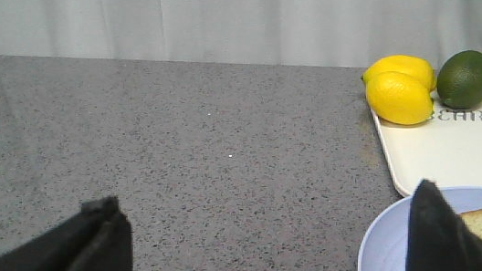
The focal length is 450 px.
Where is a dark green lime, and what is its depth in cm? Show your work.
Position in the image: (466, 79)
Edge pixels: (451, 108), (479, 52)
Span in pixels = sqrt((479 - 451)^2 + (108 - 52)^2) = 63 px
Real span ≈ 7.8 cm
Depth = focal length * real span / span in pixels = 450 * 7.8 / 63 = 55.7 cm
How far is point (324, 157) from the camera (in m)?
0.482
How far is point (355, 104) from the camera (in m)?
0.596
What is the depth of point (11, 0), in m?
0.692
